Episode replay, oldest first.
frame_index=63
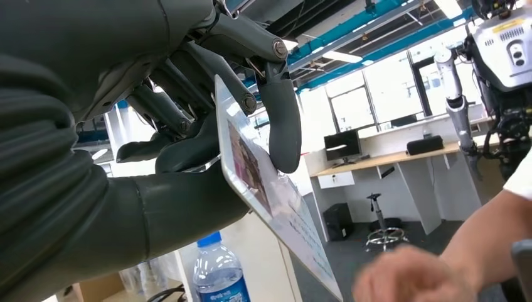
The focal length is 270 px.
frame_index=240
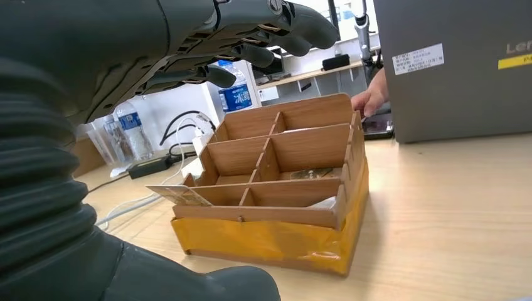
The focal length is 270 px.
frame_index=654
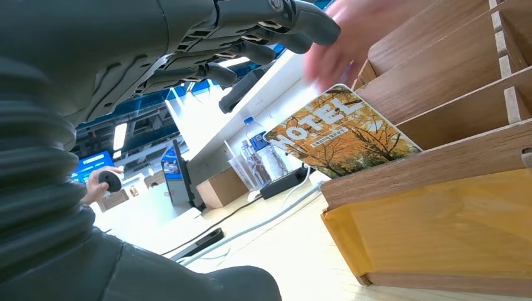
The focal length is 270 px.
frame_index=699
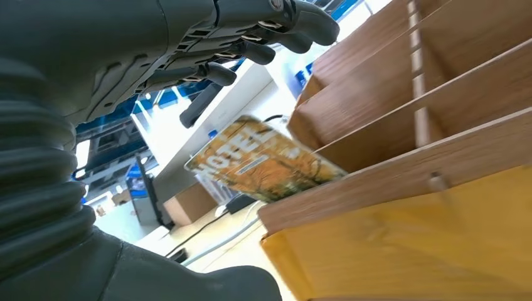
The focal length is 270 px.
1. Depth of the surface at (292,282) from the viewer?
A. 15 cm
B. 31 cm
A
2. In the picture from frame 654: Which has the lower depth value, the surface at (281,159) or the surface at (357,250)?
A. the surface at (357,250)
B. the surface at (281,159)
A
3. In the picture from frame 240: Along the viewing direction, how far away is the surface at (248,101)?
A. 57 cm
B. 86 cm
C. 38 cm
A
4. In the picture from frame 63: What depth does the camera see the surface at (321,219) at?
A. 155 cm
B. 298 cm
B
